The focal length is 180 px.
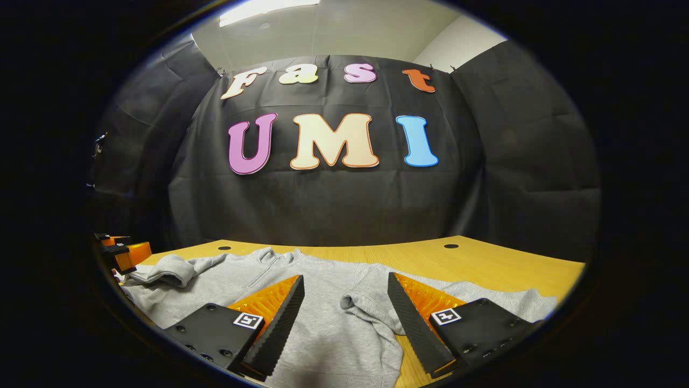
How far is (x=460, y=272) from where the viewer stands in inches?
12.31

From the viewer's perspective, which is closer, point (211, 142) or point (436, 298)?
point (436, 298)

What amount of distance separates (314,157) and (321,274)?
529mm

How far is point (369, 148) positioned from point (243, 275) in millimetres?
696

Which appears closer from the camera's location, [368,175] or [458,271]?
[458,271]

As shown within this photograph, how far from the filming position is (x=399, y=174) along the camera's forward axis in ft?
2.390

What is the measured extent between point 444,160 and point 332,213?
615 mm

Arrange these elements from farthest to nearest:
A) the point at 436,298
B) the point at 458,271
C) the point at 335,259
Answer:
1. the point at 335,259
2. the point at 458,271
3. the point at 436,298

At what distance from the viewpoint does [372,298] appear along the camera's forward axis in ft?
0.772

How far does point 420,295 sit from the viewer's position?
0.092 meters

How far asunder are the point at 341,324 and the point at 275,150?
756 millimetres

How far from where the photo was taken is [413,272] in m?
0.366

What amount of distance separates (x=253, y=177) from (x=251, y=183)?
3.3 cm

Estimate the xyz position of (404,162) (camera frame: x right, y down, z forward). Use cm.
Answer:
(26.4, -18.6, 73.3)

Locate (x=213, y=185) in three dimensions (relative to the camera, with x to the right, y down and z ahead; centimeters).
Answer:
(-69.3, -8.2, 71.0)

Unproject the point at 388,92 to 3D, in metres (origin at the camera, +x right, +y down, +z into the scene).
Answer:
(0.232, -0.658, 0.756)

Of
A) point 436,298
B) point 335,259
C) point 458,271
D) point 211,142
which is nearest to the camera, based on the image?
point 436,298

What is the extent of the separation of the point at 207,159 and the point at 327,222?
776 millimetres

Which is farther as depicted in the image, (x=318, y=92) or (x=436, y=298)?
(x=318, y=92)

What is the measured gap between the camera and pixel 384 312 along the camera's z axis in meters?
0.193

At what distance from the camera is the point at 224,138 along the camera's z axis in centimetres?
71.1

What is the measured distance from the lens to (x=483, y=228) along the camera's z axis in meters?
0.733

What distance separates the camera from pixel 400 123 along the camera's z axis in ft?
2.431
